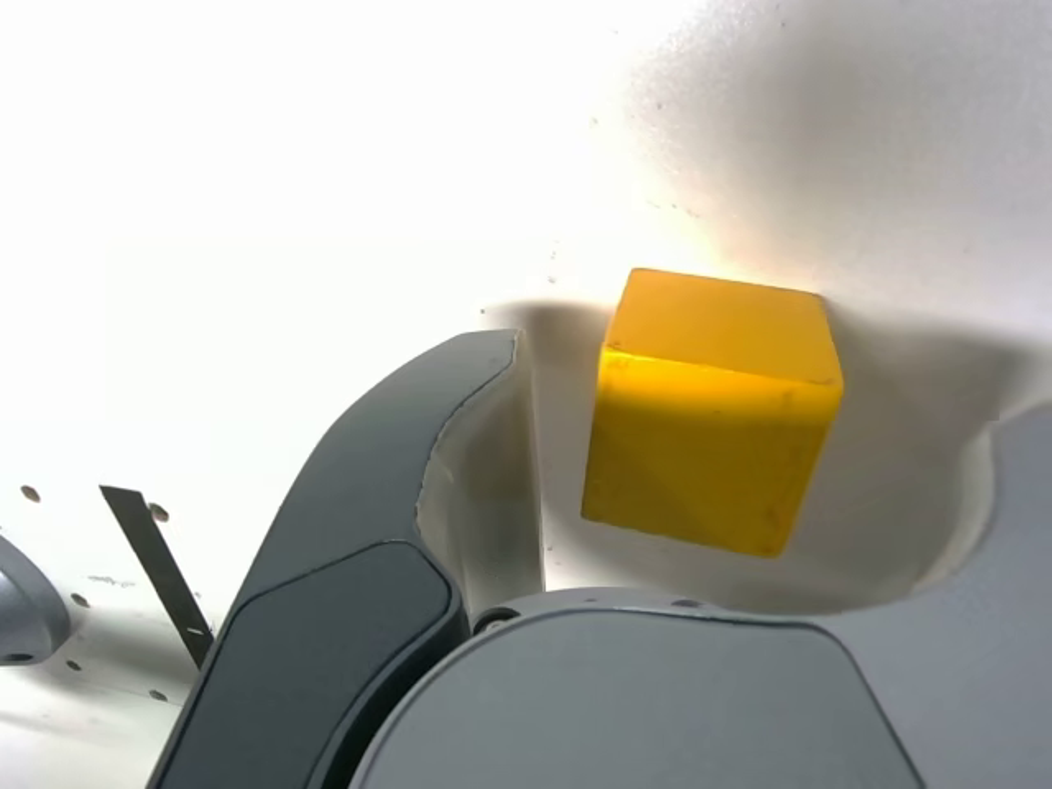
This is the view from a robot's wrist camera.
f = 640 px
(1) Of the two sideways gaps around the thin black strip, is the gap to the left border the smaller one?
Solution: yes
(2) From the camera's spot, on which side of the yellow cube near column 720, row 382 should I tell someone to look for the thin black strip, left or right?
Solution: left
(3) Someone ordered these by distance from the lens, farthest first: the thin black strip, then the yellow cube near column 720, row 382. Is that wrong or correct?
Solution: correct
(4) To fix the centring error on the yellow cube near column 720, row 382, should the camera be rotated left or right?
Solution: right
